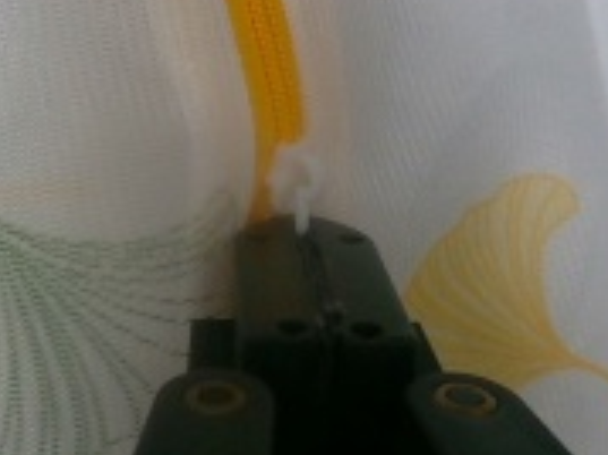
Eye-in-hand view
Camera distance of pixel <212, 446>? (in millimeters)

Depth: 63 mm.

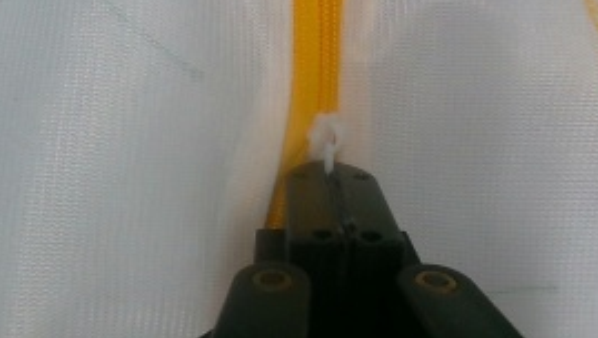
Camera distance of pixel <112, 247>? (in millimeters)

Depth: 115 mm.

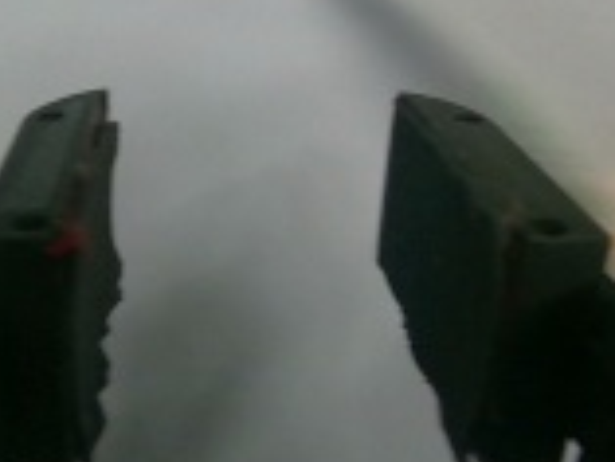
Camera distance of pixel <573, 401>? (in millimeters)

Depth: 81 mm.

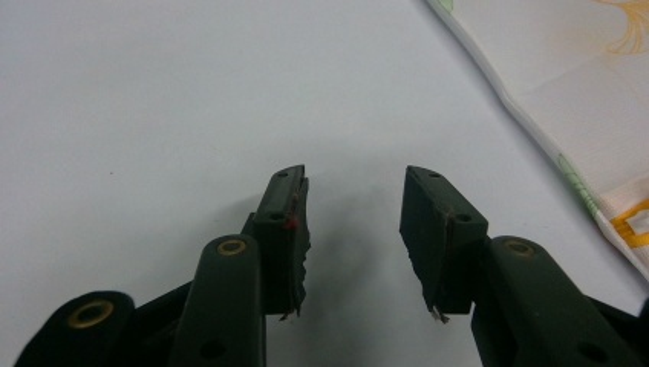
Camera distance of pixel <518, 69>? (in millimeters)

Depth: 165 mm.

